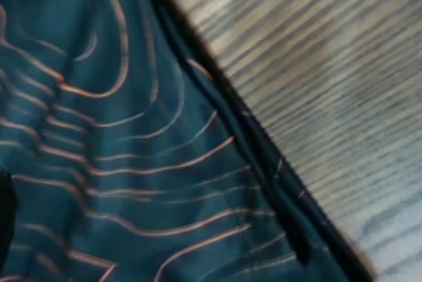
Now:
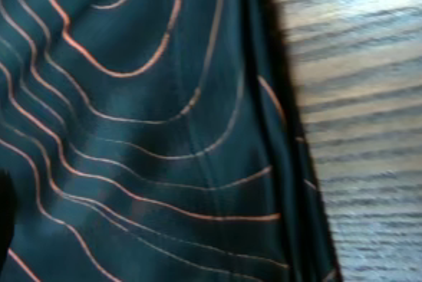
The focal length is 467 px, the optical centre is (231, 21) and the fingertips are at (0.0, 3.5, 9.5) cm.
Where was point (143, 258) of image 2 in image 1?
[168, 212]
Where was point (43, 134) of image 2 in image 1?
[71, 160]
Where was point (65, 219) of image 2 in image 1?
[108, 212]
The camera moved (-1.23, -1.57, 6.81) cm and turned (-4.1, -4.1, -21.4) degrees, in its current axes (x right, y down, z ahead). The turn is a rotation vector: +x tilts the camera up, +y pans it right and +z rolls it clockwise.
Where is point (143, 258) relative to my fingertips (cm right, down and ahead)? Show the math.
Same point in image 1: (168, 212)
Lens distortion: small
With the camera's turn undone = (168, 212) rotated by (4.1, 4.1, 21.4) degrees = (145, 144)
Shift in y = 144 − 258 = -114 px
Pixels from centre = 144 − 21 = 123 px
Depth = (focal length × move down − pixels from centre × move ahead) / shift = (467 × (-1.57) − 123 × 6.81) / (-114) = (-733.19 − 837.63) / (-114) = -1570.82 / (-114) = 13.8 cm
Right of the camera = (x − centre x) × depth / focal length = (143 − 231) × 13.8 / 467 = -2.6 cm
Down from the camera = (y − centre y) × depth / focal length = (258 − 21) × 13.8 / 467 = 7.0 cm
Offset = (right, down, depth) − fingertips = (-2.6, 7.0, 13.8) − (0.0, 3.5, 9.5) = (-2.6, 3.5, 4.3) cm
Would closing now pinch that exact spot? no
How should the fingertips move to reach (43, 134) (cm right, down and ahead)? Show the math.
Same point in image 1: (71, 160)
Lens distortion: small
With the camera's turn undone = (71, 160) rotated by (4.1, 4.1, 21.4) degrees = (77, 63)
Shift in y = 63 − 134 = -71 px
Pixels from centre = 63 − 21 = 42 px
Depth = (focal length × move down − pixels from centre × move ahead) / shift = (467 × (-1.57) − 42 × 6.81) / (-71) = (-733.19 − 286.02) / (-71) = -1019.21 / (-71) = 14.4 cm
Right of the camera = (x − centre x) × depth / focal length = (43 − 231) × 14.4 / 467 = -5.8 cm
Down from the camera = (y − centre y) × depth / focal length = (134 − 21) × 14.4 / 467 = 3.5 cm
Offset = (right, down, depth) − fingertips = (-5.8, 3.5, 14.4) − (0.0, 3.5, 9.5) = (-5.8, 0.0, 4.9) cm
Would closing now pinch that exact spot? no
